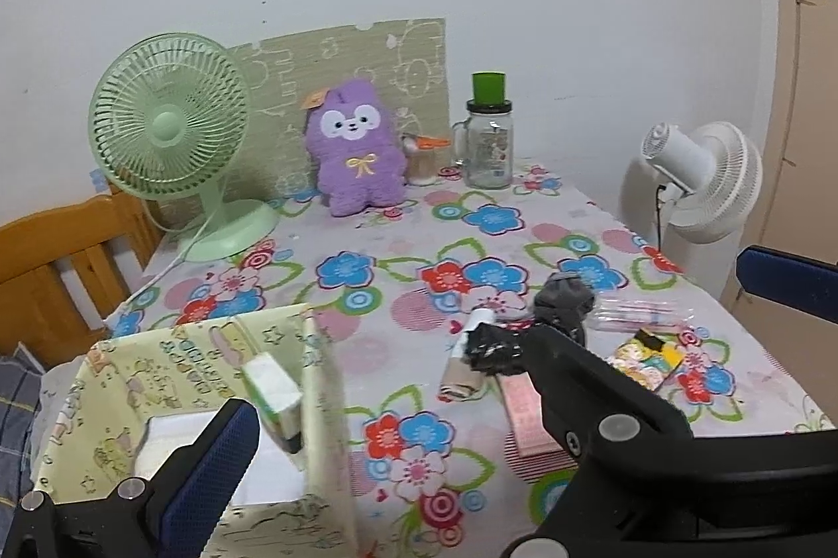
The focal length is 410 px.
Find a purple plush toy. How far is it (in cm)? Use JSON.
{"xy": [351, 136], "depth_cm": 57.9}
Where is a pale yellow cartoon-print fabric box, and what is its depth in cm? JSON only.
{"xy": [189, 367], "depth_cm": 27.3}
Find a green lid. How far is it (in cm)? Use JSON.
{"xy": [487, 85], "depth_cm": 56.3}
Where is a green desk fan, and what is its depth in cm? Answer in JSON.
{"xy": [171, 106], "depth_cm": 37.4}
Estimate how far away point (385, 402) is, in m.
0.324
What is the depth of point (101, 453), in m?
0.212
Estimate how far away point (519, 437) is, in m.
0.279
